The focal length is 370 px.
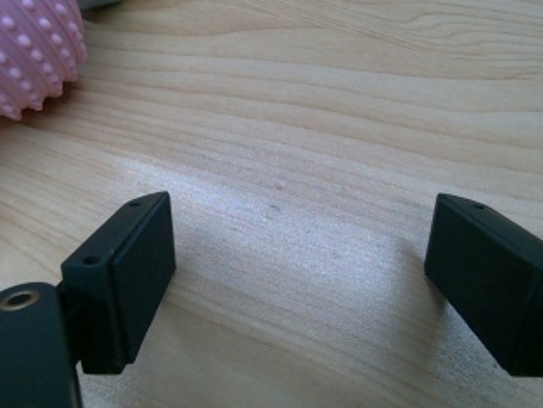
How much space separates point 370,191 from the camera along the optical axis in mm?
114

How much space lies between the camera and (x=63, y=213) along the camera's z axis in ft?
0.36

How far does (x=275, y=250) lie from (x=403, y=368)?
44 millimetres

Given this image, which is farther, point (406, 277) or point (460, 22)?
point (460, 22)

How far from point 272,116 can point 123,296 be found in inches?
3.31

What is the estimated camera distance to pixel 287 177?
116mm

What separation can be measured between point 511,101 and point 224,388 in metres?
0.13

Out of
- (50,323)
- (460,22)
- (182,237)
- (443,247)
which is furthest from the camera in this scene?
(460,22)

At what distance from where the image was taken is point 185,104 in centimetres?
13.0

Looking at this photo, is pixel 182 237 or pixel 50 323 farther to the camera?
pixel 182 237

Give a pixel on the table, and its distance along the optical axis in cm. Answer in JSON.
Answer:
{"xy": [353, 102], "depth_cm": 13.1}

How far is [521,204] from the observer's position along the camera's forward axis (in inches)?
4.39

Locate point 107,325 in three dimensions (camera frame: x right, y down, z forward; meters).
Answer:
(-0.027, 0.020, 0.060)

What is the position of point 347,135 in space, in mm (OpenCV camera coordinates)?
(25, -23, 124)

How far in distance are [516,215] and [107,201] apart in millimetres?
123

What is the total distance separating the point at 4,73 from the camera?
9.9 cm

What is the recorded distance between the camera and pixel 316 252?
0.344 feet

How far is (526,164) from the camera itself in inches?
4.66
